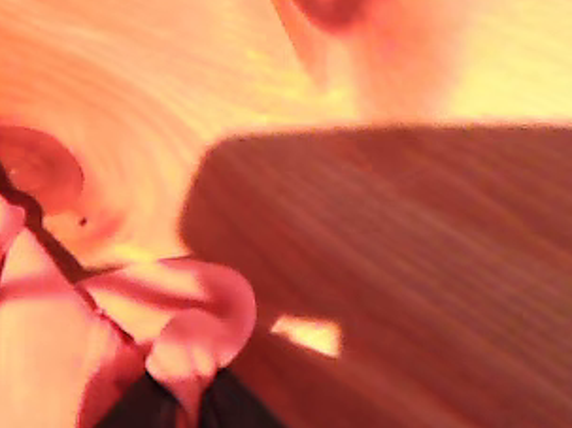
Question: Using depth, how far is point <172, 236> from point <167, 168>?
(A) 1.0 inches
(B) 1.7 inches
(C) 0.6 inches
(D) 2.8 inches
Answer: C

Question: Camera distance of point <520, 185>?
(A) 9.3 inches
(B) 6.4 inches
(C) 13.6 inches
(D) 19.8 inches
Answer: B

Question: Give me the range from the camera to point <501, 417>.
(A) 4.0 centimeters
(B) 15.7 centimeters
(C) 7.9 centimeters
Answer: B

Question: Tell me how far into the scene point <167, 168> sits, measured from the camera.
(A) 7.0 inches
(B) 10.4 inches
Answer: A

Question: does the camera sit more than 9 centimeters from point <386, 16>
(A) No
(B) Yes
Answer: B

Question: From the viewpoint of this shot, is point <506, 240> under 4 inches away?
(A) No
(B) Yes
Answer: A

